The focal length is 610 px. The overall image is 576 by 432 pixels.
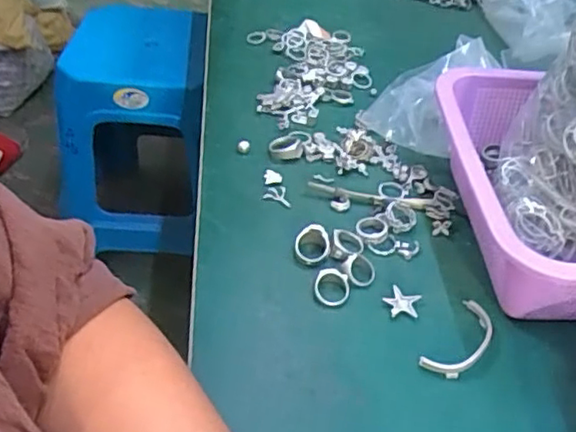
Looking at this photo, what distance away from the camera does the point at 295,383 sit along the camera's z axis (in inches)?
13.75

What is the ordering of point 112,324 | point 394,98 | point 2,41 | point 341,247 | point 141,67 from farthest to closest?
point 2,41, point 141,67, point 394,98, point 341,247, point 112,324

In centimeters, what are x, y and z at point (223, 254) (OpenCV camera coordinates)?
(-4.4, 2.6, 42.0)

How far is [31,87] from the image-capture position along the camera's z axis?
1726mm

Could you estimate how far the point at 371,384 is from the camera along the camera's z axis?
0.352 meters

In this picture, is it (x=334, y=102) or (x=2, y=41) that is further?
(x=2, y=41)

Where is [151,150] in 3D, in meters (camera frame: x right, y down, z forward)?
(-0.344, -0.166, 1.547)

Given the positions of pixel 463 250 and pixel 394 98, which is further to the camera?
pixel 394 98

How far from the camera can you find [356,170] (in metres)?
0.492

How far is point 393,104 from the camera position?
1.669 feet

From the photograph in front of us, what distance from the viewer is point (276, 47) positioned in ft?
2.037

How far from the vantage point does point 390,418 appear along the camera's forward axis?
13.20 inches

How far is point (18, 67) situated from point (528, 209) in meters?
1.558

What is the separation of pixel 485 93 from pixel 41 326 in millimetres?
366

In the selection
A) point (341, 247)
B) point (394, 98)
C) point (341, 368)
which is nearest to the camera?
point (341, 368)

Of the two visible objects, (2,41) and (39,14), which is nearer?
(2,41)

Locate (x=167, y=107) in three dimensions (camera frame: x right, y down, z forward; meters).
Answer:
(-0.205, -0.185, 1.045)

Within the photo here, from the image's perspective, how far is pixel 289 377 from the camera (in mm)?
352

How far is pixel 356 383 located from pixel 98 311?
0.149 metres

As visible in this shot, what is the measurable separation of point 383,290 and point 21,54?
1.476 meters

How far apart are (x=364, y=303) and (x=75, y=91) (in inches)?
31.91

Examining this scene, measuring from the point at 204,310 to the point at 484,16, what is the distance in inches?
21.51

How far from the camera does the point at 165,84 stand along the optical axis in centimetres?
103.7
